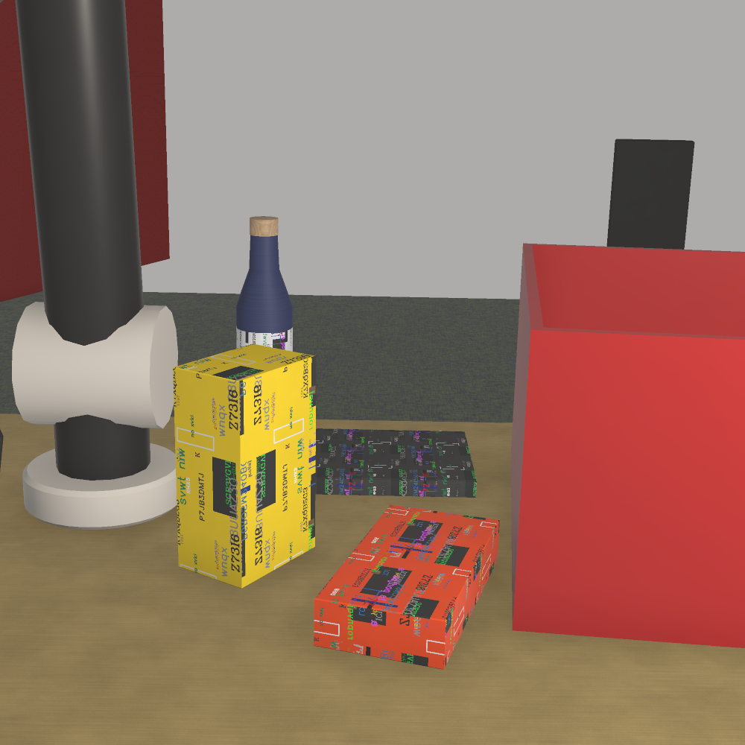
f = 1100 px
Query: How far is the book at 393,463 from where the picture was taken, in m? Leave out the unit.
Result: 1.059
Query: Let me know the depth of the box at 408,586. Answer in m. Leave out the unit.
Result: 0.765
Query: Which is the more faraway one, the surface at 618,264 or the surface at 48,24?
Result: surface at 618,264
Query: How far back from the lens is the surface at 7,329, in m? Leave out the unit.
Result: 4.737
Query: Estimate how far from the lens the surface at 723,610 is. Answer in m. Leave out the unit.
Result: 0.760
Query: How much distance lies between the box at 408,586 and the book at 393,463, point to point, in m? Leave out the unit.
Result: 0.300
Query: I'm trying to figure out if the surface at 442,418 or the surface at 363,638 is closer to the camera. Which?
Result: surface at 363,638
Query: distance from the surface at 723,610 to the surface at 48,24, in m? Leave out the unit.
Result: 0.649
